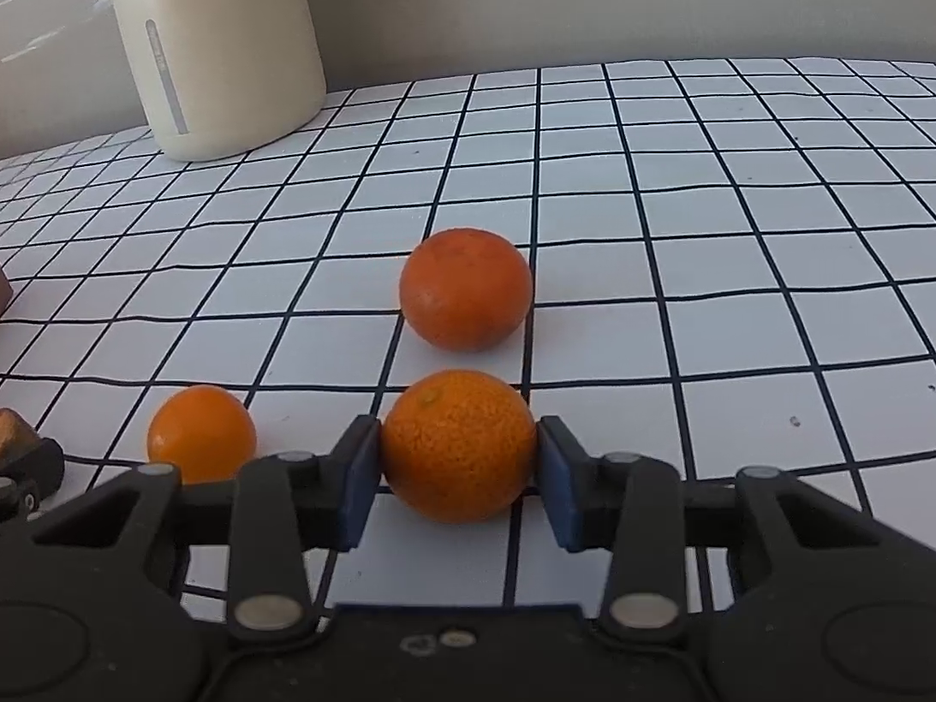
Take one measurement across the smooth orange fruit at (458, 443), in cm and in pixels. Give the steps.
True span: about 3.3 cm
Edge pixels: (458, 370), (458, 521)
Apparent span = 521 - 370 = 151 px
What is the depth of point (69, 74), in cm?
52.4
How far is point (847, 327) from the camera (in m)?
0.189
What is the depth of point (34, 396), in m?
0.225
